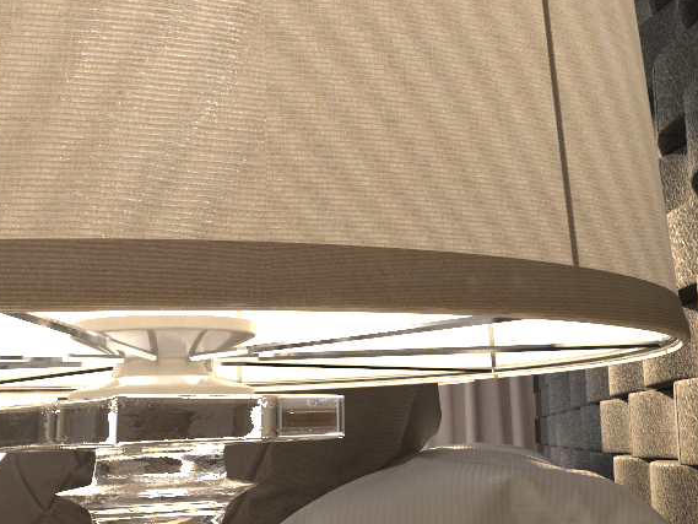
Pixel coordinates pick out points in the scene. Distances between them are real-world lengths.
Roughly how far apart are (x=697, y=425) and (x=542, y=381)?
2799mm

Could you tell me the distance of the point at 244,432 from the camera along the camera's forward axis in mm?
458

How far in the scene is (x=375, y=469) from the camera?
61.8 inches

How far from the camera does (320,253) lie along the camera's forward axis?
0.29 m

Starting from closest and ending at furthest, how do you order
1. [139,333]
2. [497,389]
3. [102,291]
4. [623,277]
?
[102,291] < [623,277] < [139,333] < [497,389]

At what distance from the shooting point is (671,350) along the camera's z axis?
1.58 ft

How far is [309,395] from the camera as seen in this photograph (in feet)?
1.59

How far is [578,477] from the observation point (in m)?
1.21

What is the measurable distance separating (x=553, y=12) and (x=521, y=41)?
3 cm

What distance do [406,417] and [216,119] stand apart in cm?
143

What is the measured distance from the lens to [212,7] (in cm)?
30

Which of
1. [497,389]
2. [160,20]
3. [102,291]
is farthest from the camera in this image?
[497,389]

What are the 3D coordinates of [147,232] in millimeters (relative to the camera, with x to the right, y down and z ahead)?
(-49, -8, 283)

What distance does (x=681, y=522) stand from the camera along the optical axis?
1.32 meters

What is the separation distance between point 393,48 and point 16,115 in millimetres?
102

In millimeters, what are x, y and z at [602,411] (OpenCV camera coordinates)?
(474, 283, 1995)

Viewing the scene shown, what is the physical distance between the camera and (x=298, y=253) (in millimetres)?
289

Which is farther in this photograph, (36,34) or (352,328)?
(352,328)

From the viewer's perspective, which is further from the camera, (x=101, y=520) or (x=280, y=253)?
(x=101, y=520)

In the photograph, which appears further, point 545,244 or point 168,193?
point 545,244

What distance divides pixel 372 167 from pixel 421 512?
0.92m

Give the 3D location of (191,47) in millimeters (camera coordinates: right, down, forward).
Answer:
(-41, -57, 297)

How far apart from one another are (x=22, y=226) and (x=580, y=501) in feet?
3.17
